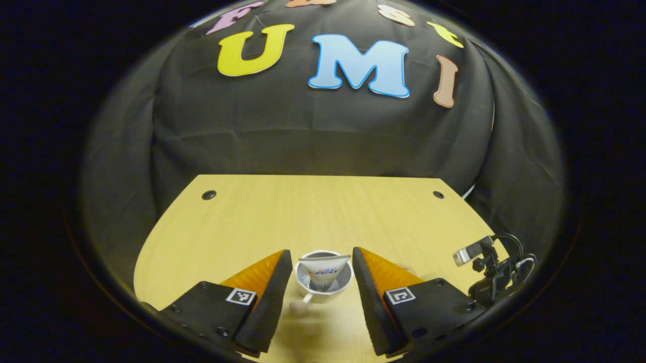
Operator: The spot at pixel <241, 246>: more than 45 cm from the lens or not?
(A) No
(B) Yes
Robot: A
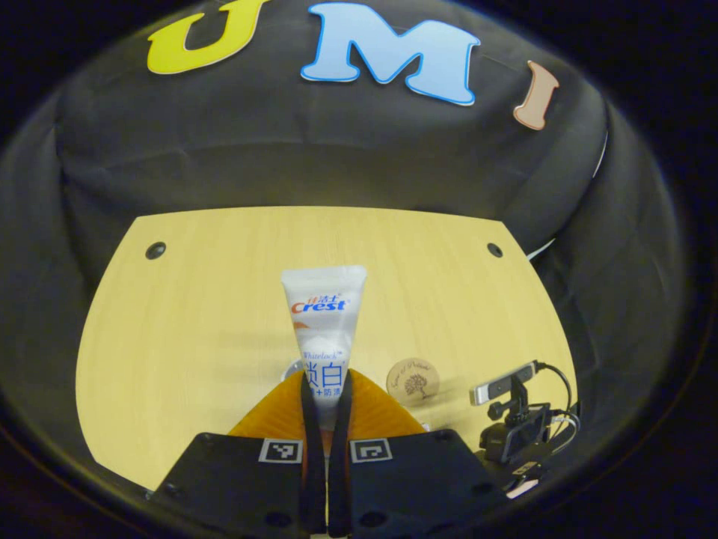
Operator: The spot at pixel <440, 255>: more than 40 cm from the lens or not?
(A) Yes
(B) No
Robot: A
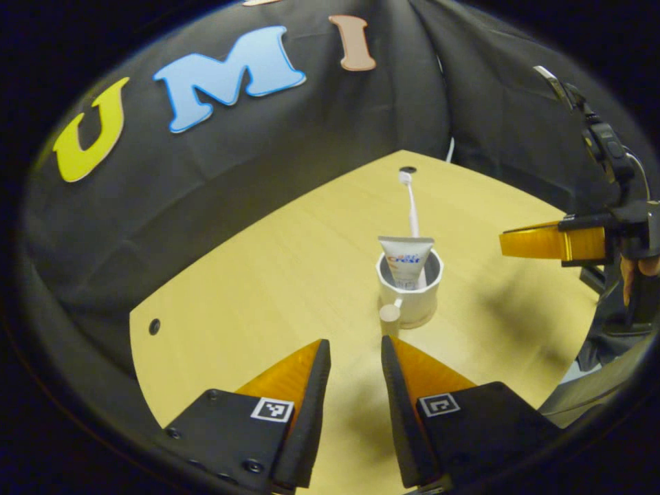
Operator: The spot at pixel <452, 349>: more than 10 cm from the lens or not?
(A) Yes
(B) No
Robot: A
